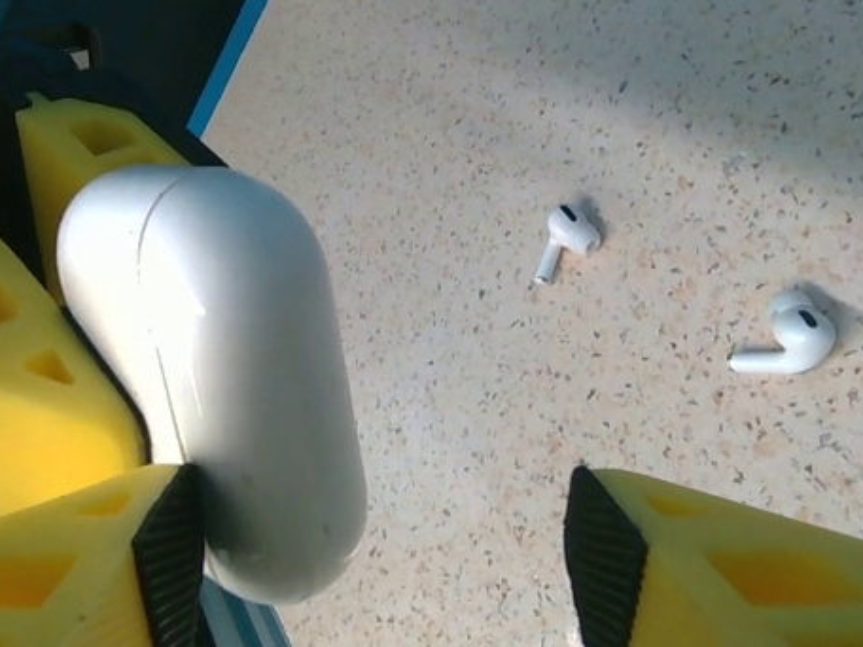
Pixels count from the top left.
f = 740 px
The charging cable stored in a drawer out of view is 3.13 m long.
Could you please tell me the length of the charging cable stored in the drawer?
The charging cable in the drawer is 3.13 m long.

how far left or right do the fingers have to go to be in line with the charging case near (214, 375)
left by 0.8 inches

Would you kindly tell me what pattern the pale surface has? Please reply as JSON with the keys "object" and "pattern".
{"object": "pale surface", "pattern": "speckled"}

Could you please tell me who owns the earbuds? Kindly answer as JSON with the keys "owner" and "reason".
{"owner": null, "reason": "I can't tell from the photo who owns the earbuds."}

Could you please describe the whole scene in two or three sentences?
A glossy white rounded case is held by yellow gripper parts with black ridged pads on the left side of the view. Two white wireless earbuds lie apart on a pale speckled surface to the right. Bright light falls across the scene, with shadow at the upper right and a dark area with a blue edge at the upper left.

